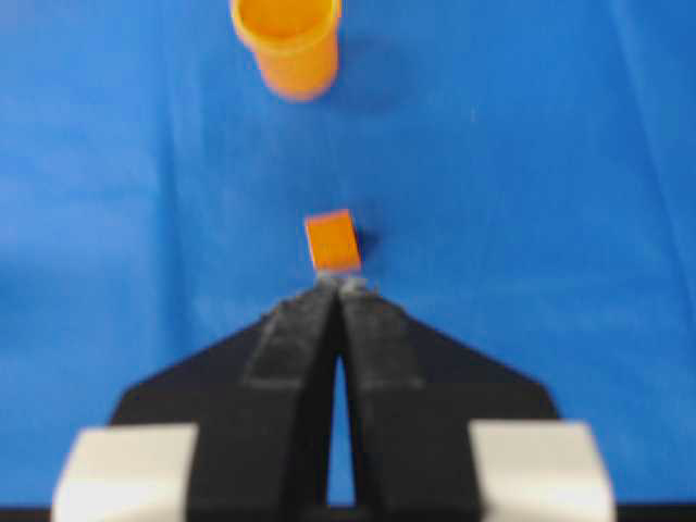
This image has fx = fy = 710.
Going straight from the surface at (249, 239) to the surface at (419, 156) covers eleven centimetres.
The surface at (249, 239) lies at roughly forty-one centimetres from the camera.
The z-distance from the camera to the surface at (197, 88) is forty-four centimetres.
